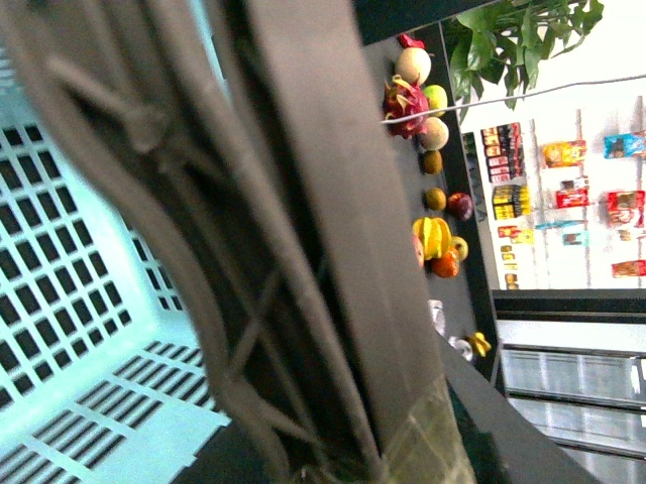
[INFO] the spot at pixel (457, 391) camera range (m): 0.076
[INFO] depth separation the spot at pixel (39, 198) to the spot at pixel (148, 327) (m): 0.063
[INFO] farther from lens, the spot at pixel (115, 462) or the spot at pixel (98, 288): spot at pixel (98, 288)
